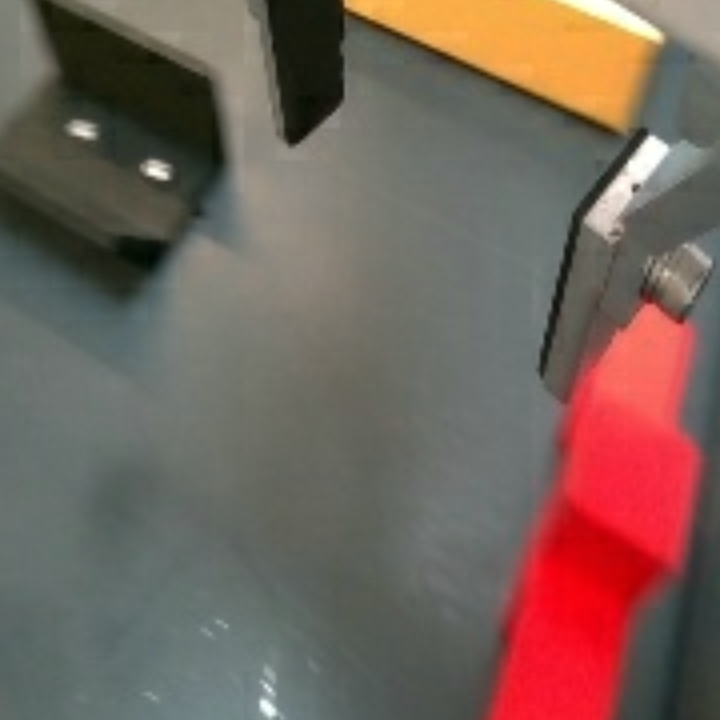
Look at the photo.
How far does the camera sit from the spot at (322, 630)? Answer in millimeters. 251 millimeters, roughly.
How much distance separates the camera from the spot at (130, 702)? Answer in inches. Roughly 9.5 inches from the viewpoint.
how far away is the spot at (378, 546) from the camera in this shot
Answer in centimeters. I'd say 26.5 centimeters.
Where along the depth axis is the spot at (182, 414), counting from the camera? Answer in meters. It's 0.291 meters away.
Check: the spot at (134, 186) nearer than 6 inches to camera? no
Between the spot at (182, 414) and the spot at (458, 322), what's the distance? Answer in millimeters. I'd say 136 millimeters.
